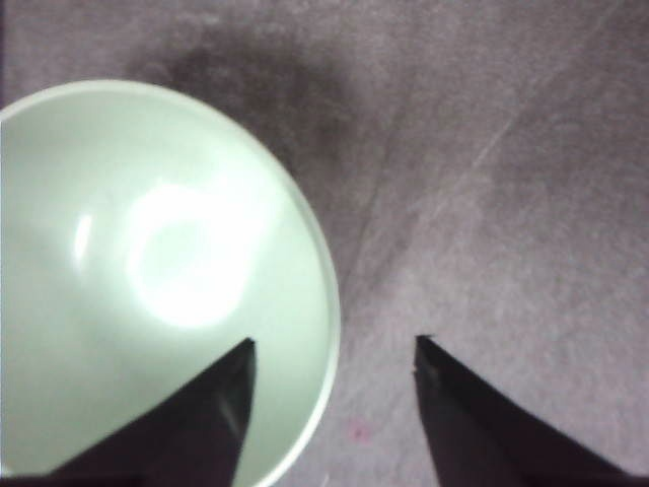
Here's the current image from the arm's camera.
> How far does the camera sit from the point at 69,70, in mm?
186mm
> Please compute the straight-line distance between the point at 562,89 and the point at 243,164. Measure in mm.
117mm
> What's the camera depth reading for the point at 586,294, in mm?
174mm
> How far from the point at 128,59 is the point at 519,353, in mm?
193mm
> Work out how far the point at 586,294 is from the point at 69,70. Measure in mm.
221mm
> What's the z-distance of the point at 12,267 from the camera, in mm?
174mm
